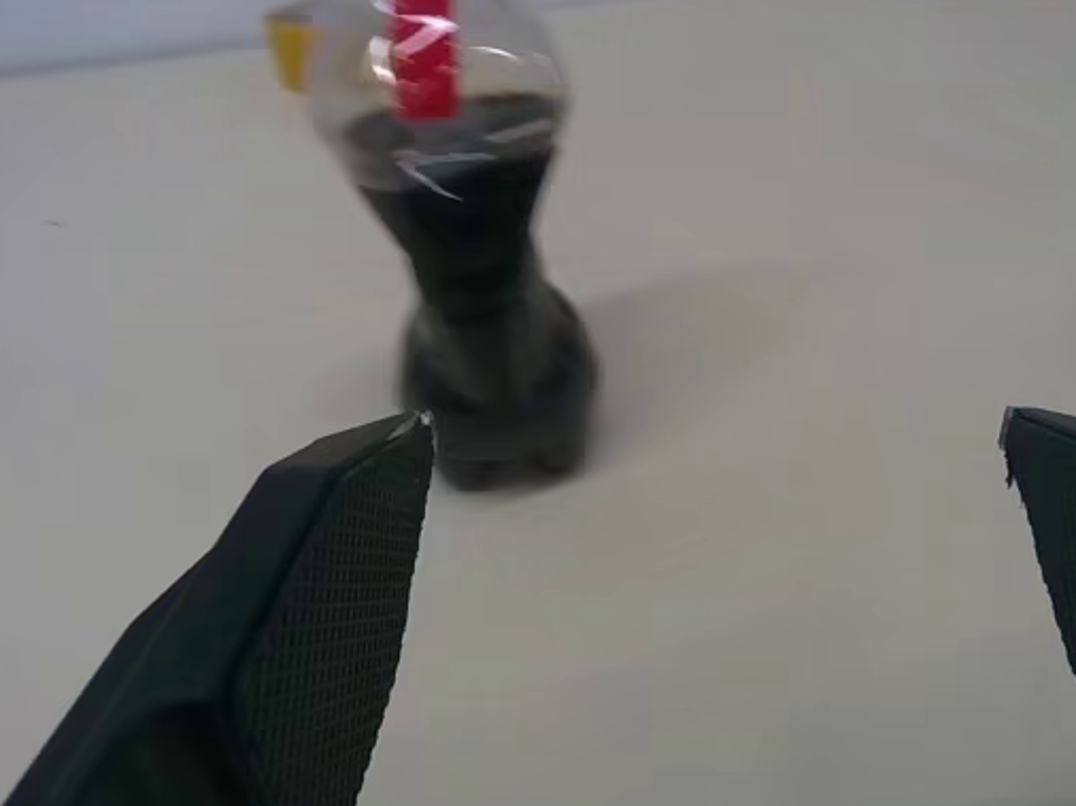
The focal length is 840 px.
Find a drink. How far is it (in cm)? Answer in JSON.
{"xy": [468, 226], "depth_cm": 18.1}
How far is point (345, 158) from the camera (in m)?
0.18
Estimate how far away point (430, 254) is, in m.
0.19
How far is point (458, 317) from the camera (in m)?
0.20
